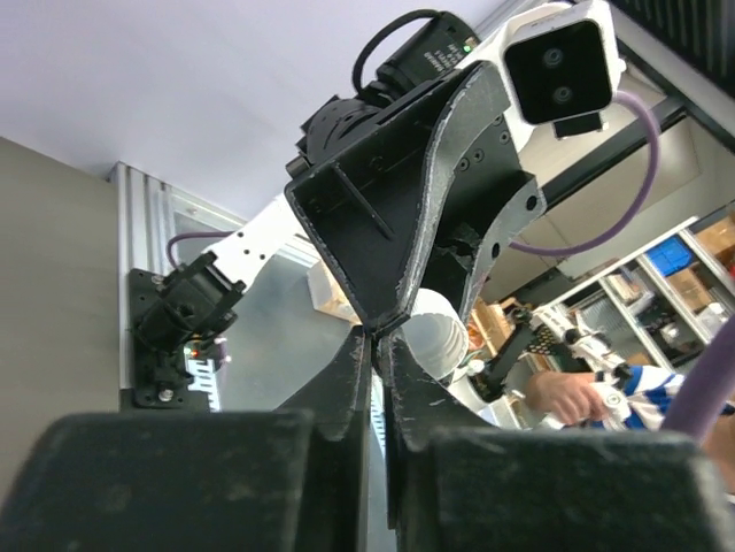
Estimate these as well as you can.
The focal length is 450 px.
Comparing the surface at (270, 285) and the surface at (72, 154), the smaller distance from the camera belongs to the surface at (72, 154).
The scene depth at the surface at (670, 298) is 324.6 centimeters.
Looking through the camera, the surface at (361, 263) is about 15.1 centimeters away.
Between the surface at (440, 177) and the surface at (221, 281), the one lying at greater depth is the surface at (221, 281).
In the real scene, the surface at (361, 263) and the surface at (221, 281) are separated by 39.6 centimeters, point to point.
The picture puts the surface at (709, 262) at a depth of 315.8 centimeters.
